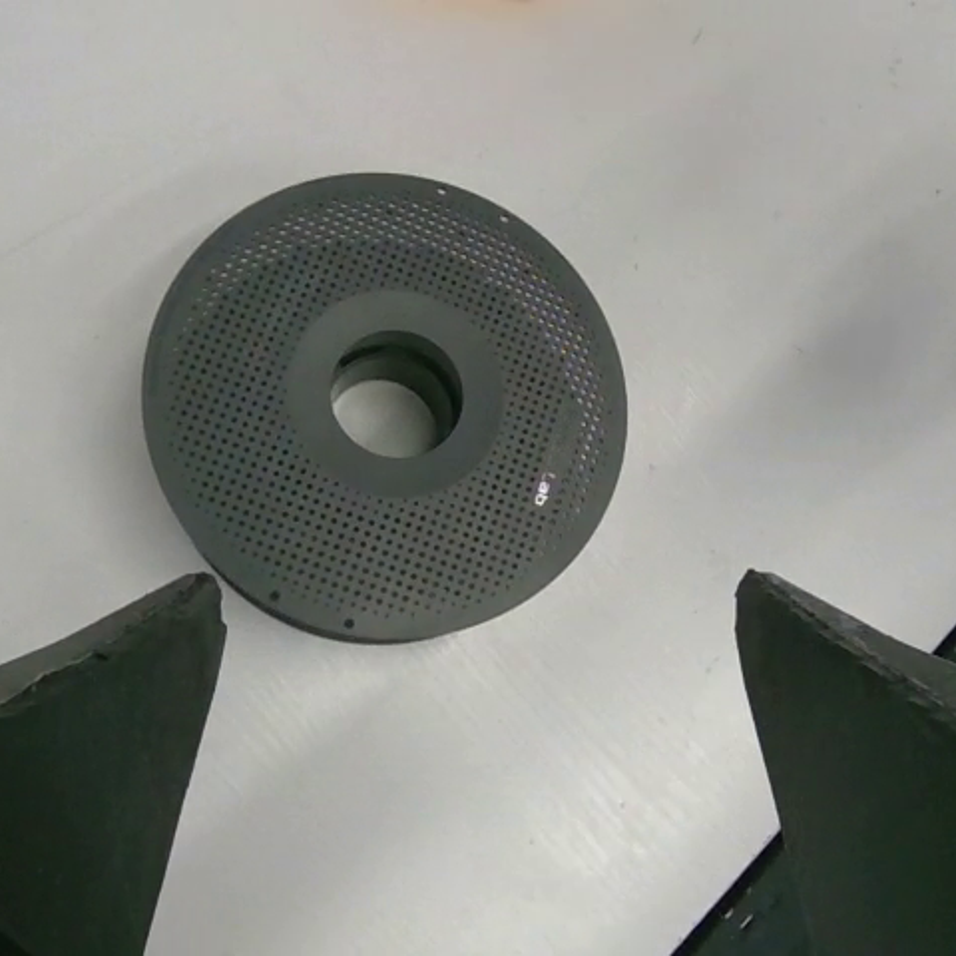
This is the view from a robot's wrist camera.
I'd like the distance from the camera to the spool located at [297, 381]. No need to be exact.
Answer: 34 cm
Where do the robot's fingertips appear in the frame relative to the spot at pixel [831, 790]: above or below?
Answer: above
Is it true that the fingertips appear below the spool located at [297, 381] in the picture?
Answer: yes
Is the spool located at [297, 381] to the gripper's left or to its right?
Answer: left
